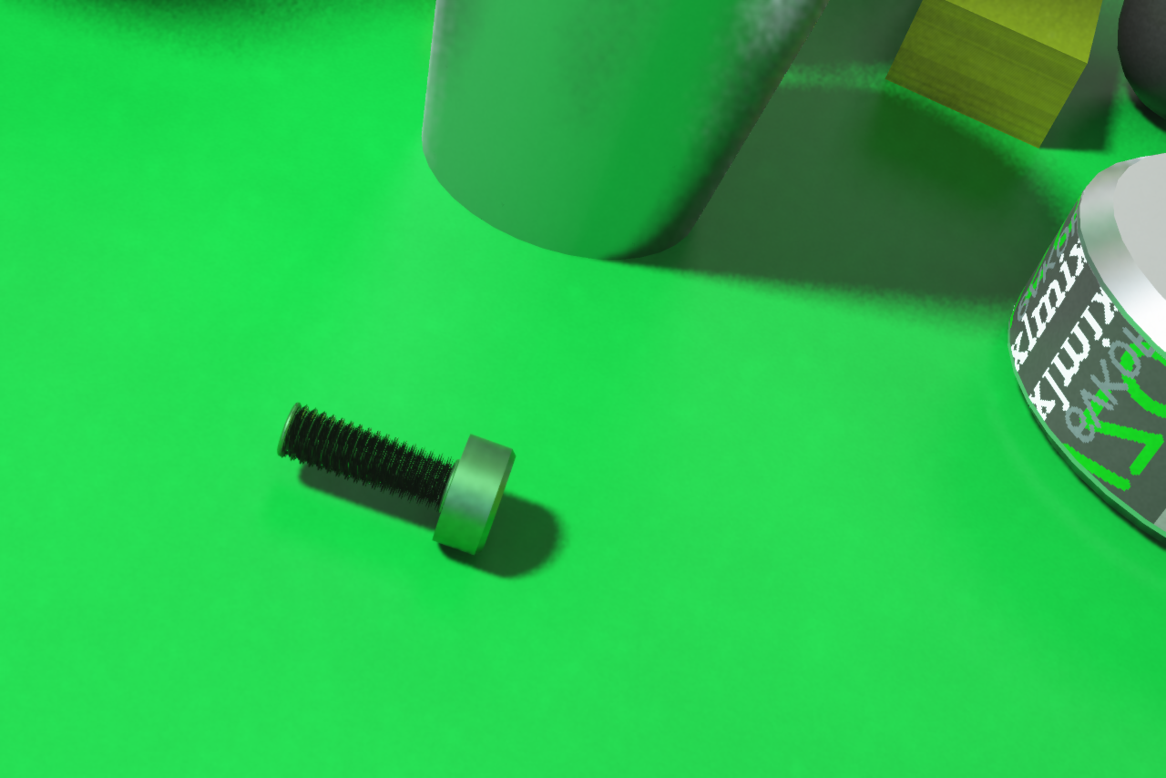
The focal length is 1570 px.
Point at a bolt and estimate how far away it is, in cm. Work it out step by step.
Position in the image: (382, 463)
Edge pixels: (283, 427), (499, 503)
Size in pixels = sqrt((499 - 283)**2 + (503 - 427)**2) = 229 px
Real size ~ 3.1 cm
Distance from the camera = focal length * real size / size in pixels = 1570 * 3.1 / 229 = 21.3 cm
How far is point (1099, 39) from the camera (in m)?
0.405
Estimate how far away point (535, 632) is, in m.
0.206
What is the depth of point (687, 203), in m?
0.270
